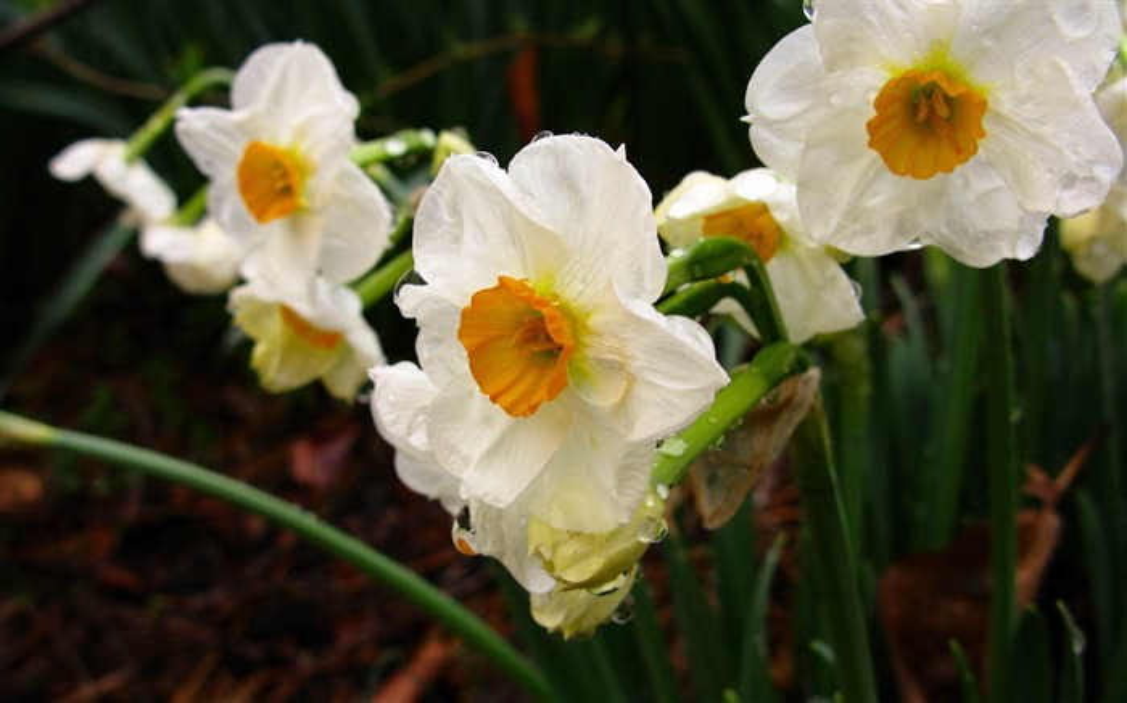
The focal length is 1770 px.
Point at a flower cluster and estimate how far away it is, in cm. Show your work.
Position in the image: (541, 369)
Edges: (536, 142), (556, 624)
Span in the image = sqrt((556 - 536)^2 + (624 - 142)^2) = 482 px
Physical span ≈ 6.0 cm
Distance = focal length * physical span / span in the image = 1770 * 6.0 / 482 = 22.0 cm
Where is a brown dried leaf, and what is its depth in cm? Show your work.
Position in the image: (751, 449)
Edges: (699, 510), (817, 369)
Span in the image = sqrt((817 - 699)^2 + (510 - 369)^2) = 184 px
Physical span ≈ 2.6 cm
Distance = focal length * physical span / span in the image = 1770 * 2.6 / 184 = 25.0 cm
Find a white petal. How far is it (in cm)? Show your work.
Position in the image: (594, 214)
Edges: (544, 139), (648, 300)
Span in the image = sqrt((648 - 544)^2 + (300 - 139)^2) = 192 px
Physical span ≈ 2.3 cm
Distance = focal length * physical span / span in the image = 1770 * 2.3 / 192 = 21.2 cm
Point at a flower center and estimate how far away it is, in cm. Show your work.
Position in the image: (517, 345)
Edges: (498, 279), (538, 407)
Span in the image = sqrt((538 - 498)^2 + (407 - 279)^2) = 134 px
Physical span ≈ 1.7 cm
Distance = focal length * physical span / span in the image = 1770 * 1.7 / 134 = 22.5 cm
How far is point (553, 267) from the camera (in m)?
0.223
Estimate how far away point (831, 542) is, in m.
0.263
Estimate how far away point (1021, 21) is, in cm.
22.8
